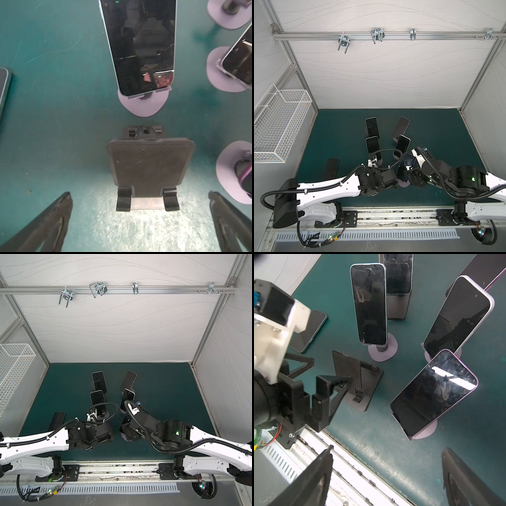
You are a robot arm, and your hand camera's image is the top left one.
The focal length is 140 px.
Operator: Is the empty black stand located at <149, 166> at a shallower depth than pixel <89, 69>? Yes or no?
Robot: Yes
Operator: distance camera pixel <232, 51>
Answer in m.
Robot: 0.172 m
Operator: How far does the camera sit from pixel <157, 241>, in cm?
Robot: 20.2 cm
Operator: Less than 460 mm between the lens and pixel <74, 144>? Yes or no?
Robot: Yes
